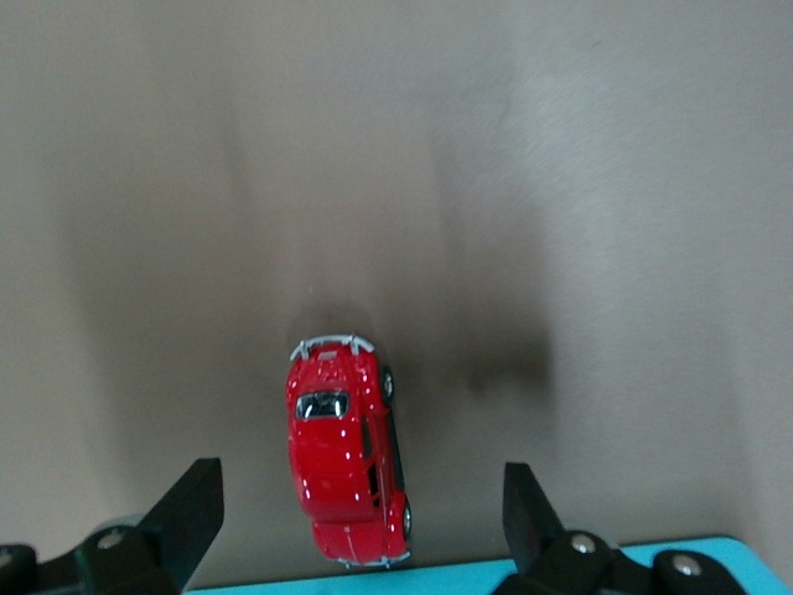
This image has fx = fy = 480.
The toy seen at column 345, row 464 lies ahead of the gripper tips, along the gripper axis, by 3 centimetres.
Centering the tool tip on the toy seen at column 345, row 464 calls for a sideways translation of 1 centimetre to the left.
